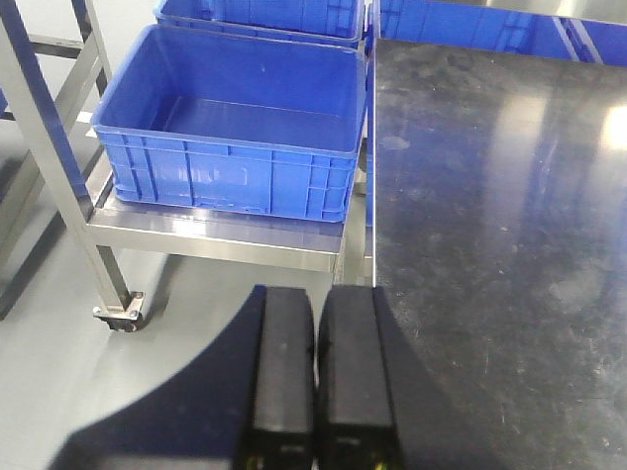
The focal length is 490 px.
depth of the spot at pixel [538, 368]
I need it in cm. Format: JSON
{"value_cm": 30.6}
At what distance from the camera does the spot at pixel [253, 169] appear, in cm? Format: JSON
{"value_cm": 77.7}
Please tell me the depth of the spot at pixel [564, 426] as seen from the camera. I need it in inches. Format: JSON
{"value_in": 11.3}
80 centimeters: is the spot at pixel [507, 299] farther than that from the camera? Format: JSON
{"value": false}
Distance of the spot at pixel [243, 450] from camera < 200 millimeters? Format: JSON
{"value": true}
